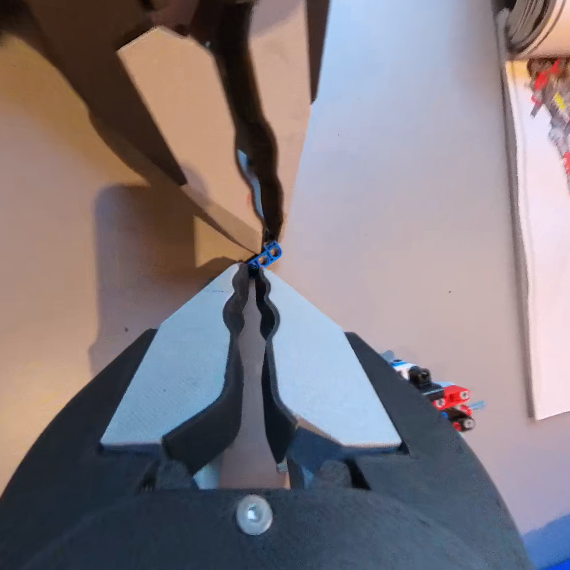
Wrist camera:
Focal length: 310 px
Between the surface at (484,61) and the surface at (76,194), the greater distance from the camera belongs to the surface at (484,61).
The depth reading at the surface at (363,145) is 195 millimeters.
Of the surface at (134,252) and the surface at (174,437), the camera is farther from the surface at (134,252).
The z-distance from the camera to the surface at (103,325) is 142 millimeters.
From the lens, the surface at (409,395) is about 78 millimeters away.
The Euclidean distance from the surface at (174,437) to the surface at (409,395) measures 56 millimeters.
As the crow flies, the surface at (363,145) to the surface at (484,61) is 109 millimeters.
